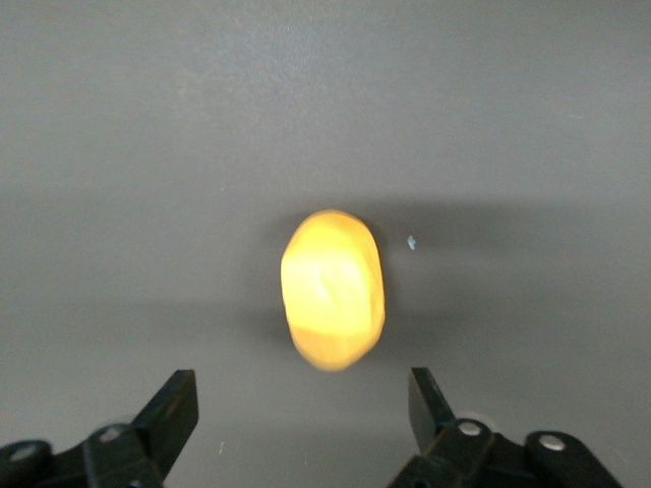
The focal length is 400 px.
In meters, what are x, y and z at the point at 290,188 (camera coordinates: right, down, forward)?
(-0.025, -0.038, 0.253)

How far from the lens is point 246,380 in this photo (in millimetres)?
293

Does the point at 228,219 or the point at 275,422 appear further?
the point at 275,422

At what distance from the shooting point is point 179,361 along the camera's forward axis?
0.956 ft

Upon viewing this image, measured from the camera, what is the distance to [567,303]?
26.4 cm

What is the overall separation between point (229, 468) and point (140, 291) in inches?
6.32

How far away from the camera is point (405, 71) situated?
23.1 cm

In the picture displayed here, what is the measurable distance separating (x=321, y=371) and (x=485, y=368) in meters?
0.12

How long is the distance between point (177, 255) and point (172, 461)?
0.16 m

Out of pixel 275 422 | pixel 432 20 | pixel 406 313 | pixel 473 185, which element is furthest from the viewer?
pixel 275 422

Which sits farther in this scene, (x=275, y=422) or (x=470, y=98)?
(x=275, y=422)

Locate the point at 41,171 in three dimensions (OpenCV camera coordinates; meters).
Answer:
(-0.190, -0.051, 0.258)

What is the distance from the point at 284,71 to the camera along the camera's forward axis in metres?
0.23

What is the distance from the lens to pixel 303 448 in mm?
306

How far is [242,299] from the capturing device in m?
0.28

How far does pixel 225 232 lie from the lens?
0.864ft

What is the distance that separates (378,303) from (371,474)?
0.17 m

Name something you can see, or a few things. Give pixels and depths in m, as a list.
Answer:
- potato [333, 289]: 0.213 m
